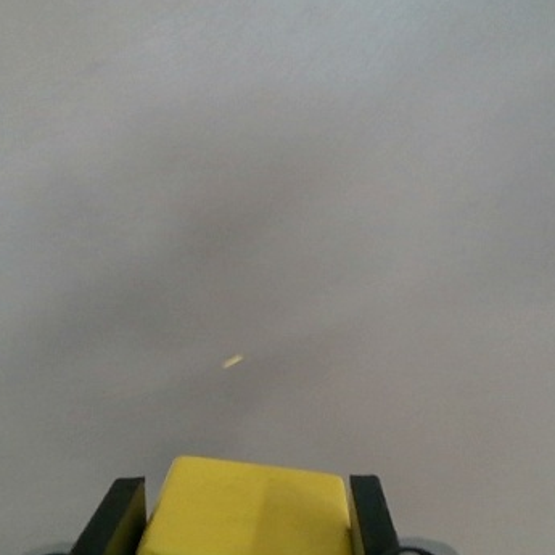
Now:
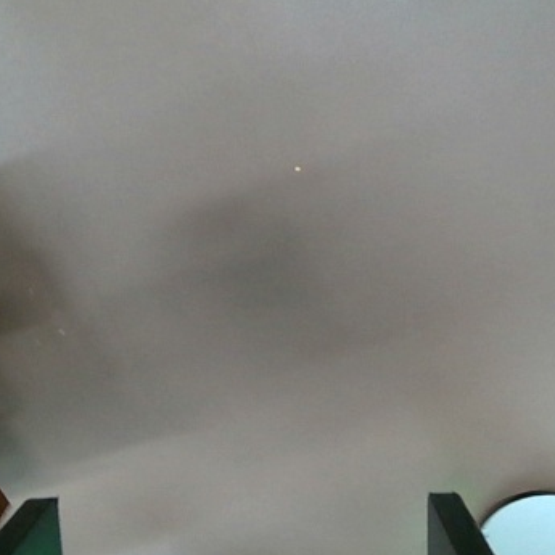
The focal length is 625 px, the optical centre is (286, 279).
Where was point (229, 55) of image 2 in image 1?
[81, 201]
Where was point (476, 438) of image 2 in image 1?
out of view
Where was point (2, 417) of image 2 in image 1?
out of view
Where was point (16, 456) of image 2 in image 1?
out of view
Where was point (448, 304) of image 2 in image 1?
[496, 540]
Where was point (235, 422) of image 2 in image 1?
out of view
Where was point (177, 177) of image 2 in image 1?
[29, 400]
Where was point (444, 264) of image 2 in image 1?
[484, 482]
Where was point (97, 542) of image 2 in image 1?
out of view
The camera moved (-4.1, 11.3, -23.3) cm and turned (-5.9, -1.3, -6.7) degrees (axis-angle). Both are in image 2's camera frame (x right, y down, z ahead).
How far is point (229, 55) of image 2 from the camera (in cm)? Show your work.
Same point in image 1: (81, 201)
Lens distortion: small
With the camera's turn undone = (81, 201) rotated by (5.9, 1.3, 6.7) degrees = (107, 112)
Shift in x = 107 - 229 = -122 px
Pixels from centre = 107 - 286 = -179 px
Depth = (focal length * move right - pixels from centre * move ahead) / shift = (625 * (-4.1) - (-179) * (-23.3)) / (-122) = (-2562.5 - 4170.7) / (-122) = -6733.2 / (-122) = 55.2 cm
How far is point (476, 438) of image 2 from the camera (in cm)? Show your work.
Same point in image 1: out of view, so can't triangulate
Depth by eye ≈ 70.8 cm
